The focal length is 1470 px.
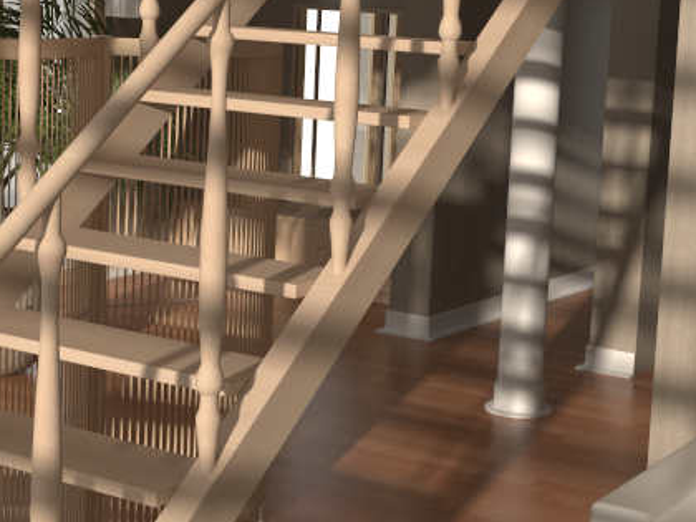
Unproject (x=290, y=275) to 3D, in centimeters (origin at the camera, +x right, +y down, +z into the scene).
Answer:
(-12, 3, 322)

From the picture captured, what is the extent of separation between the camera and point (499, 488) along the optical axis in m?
5.52

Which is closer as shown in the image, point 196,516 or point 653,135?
point 196,516

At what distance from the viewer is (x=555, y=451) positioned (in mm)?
5992

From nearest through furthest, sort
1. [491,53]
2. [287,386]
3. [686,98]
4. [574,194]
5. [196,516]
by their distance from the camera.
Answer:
[196,516], [287,386], [491,53], [686,98], [574,194]

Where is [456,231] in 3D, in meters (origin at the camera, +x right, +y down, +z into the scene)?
(0.59, -0.16, 8.00)

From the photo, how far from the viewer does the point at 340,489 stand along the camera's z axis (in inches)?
215

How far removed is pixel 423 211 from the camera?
3.38 metres

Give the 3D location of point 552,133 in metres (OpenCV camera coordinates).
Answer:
(0.89, -0.55, 6.31)

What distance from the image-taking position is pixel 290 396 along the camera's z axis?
3040mm

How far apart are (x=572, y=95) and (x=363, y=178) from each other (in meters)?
1.41

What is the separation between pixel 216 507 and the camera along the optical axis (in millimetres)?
2885

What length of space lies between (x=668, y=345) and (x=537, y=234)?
173 cm

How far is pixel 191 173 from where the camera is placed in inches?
140

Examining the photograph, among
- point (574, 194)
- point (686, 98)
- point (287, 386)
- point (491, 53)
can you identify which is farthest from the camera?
point (574, 194)

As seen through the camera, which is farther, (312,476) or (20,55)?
(312,476)

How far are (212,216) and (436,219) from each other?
5074 millimetres

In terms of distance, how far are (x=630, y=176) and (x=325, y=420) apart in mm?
1990

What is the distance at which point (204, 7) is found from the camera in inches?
105

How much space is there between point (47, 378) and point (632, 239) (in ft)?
16.5

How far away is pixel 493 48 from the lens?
3.56 meters

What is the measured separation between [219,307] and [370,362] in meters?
4.57

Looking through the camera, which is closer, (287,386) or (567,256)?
(287,386)
